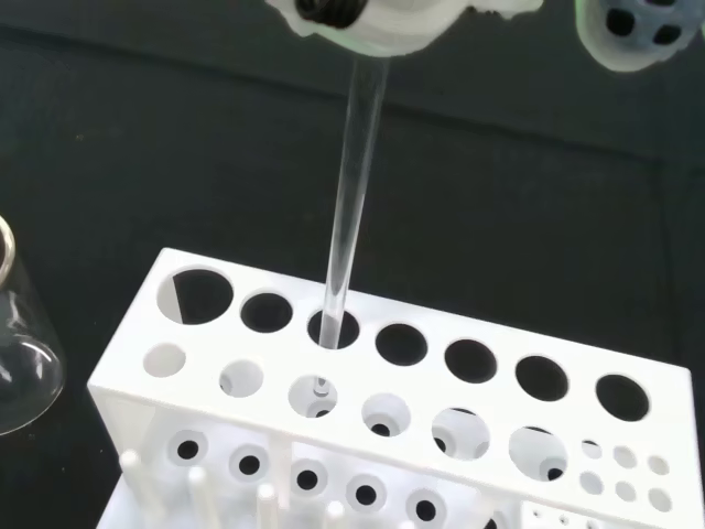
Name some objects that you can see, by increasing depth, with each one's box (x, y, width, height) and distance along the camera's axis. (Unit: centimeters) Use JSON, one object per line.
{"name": "white test tube rack", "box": [88, 249, 616, 280], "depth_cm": 25.6}
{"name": "clear glass beaker", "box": [0, 217, 65, 218], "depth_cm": 31.8}

